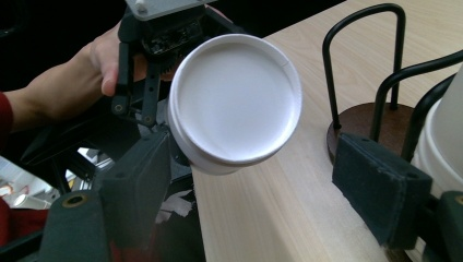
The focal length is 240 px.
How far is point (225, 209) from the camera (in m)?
0.265
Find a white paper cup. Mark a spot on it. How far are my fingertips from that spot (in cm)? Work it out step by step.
Where the fingertips would meet: pixel (249, 144), depth ≈ 11.2 cm
White paper cup: pixel (235, 96), depth ≈ 11.2 cm
Forward = object depth - fingertip depth = 11.2 - 11.2 = 0.0 cm
Right of the fingertips ≈ -0.7 cm
Down from the fingertips ≈ -2.3 cm
Distance = √(forward² + right² + down²) = √(0.0² + (-0.7)² + (-2.3)²) = 2.4 cm
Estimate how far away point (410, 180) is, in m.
0.064
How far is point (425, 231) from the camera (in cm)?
6.4
